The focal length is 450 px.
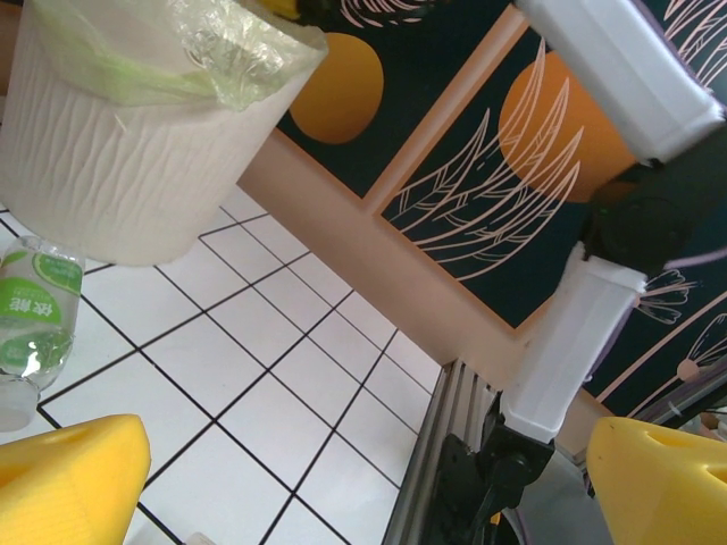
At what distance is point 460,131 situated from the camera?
71.2cm

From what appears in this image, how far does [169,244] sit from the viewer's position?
497mm

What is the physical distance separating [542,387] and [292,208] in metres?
0.56

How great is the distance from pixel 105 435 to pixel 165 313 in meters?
0.43

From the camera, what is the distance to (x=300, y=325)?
1.990 feet

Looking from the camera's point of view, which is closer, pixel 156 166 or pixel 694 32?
pixel 156 166

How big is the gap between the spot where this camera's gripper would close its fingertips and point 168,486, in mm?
328

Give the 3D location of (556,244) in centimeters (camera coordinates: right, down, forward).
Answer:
(31.2, -4.9, 71.8)

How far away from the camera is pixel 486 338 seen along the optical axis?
0.80m

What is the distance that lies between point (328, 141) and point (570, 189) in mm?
404

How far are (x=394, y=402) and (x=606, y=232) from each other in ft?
1.17

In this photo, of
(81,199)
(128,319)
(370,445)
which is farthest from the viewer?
(370,445)

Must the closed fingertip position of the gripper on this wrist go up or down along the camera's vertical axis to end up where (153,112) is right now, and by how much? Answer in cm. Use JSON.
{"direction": "up", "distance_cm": 16.4}

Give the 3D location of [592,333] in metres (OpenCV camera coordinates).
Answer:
(0.209, 0.053, 0.404)

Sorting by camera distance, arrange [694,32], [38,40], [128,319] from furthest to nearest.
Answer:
1. [694,32]
2. [128,319]
3. [38,40]

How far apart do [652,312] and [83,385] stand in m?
0.77

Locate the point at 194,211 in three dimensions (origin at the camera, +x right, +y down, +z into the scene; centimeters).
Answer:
(-17.5, -6.6, 47.0)

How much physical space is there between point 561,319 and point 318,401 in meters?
0.28

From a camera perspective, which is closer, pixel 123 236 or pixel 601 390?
pixel 123 236

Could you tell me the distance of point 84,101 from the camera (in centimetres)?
36.2

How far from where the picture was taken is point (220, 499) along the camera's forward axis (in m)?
0.37

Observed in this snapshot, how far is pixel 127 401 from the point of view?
1.253 ft

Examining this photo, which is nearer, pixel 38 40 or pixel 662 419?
pixel 38 40

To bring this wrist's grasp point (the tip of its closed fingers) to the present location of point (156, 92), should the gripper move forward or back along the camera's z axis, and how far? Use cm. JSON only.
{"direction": "forward", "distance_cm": 25.3}

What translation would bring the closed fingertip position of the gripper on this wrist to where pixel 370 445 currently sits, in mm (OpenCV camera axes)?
(10, 165, 429)

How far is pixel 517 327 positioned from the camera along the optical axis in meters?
0.78

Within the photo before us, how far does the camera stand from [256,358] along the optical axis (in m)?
0.51
